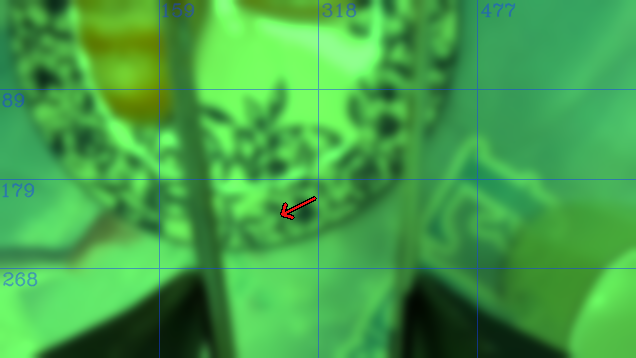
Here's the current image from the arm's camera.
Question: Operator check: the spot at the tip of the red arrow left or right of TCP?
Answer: To line up with the spot at the tip of the red arrow, the gripper must shift left.

